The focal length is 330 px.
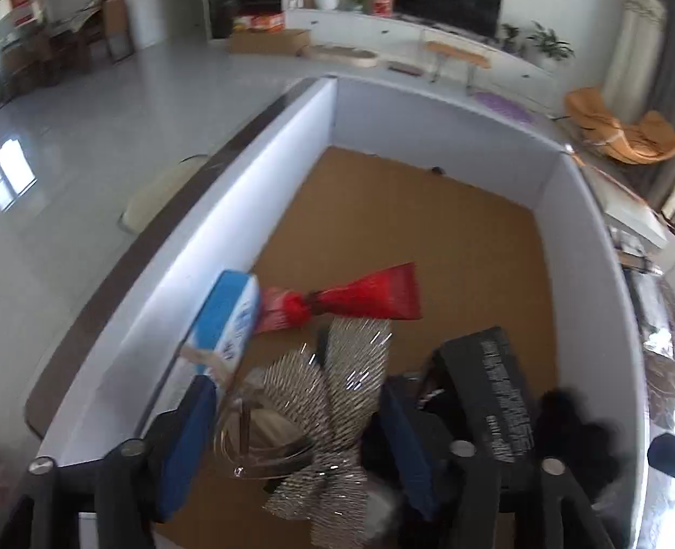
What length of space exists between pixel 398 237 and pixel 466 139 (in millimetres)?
164

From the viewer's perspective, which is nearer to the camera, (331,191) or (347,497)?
(347,497)

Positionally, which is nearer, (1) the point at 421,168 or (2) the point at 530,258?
(2) the point at 530,258

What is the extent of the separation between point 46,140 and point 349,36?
8.413ft

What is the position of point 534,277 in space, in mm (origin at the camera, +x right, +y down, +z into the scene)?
(210, 0, 308)

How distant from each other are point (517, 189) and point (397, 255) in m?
0.220

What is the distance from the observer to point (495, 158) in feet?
1.173

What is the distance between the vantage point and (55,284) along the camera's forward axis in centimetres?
89.4

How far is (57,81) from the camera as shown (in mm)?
2424

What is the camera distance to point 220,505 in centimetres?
15.8

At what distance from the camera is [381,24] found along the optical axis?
86.21 inches

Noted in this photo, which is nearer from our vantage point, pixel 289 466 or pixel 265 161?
pixel 289 466

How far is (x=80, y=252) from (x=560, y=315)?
1.407 m

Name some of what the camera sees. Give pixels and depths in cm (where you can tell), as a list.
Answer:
- black carton (497, 394)
- red packet (367, 291)
- white-walled box (438, 119): 34.5 cm
- blue-and-white carton (230, 318)
- silver glitter bow (346, 372)

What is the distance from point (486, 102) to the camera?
2087 millimetres

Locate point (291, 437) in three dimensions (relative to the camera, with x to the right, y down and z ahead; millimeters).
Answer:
(-16, 61, 113)

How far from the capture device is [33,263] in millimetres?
936

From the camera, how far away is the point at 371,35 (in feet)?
7.533
